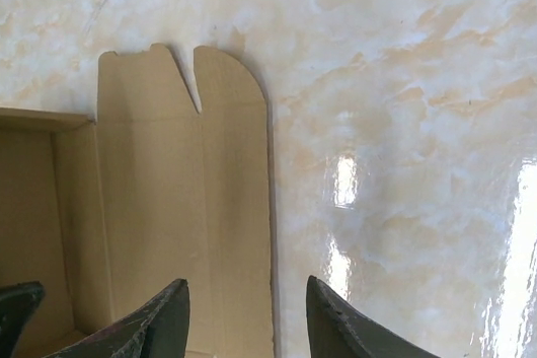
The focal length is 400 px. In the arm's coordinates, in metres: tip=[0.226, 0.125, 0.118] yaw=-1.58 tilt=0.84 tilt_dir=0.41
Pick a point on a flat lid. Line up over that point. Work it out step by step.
Flat lid: pixel (187, 188)
Where the gripper would land: (320, 245)
Gap right in the image: about -0.094 m
Gap up in the image: about 0.034 m
Image right, in the arm's axes = (cos(yaw), sin(yaw)) = (cos(-1.58), sin(-1.58)) = (-0.009, -1.000)
Image up, in the arm's axes = (-sin(yaw), cos(yaw)) = (1.000, -0.009)
Move = gap right * image right + gap up * image up = -0.094 * (-0.009, -1.000) + 0.034 * (1.000, -0.009) = (0.035, 0.094) m
Goal = tip + move = (0.226, 0.125) + (0.035, 0.094) = (0.261, 0.219) m
Length of the move = sqrt(0.035^2 + 0.094^2) = 0.100 m
Lined up before the move (within 0.02 m)? 0.100 >= 0.02, so no
